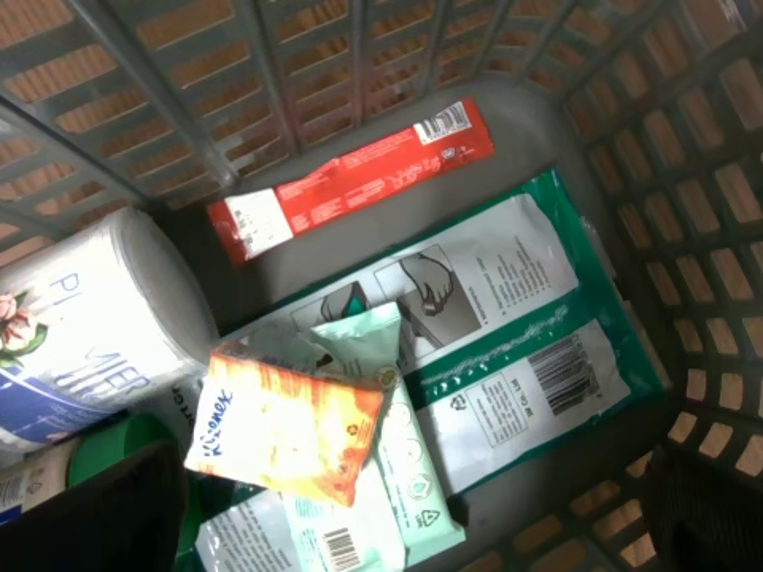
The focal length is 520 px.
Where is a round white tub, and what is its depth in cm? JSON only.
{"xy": [50, 340], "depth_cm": 19.0}
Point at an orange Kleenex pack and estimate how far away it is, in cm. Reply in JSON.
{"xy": [290, 426], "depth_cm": 21.3}
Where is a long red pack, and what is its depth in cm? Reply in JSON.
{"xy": [352, 178], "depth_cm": 27.5}
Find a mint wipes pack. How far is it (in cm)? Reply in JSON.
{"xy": [407, 477], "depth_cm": 25.2}
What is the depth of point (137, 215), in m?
0.228
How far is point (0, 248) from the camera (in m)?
0.206
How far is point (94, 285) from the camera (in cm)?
19.2
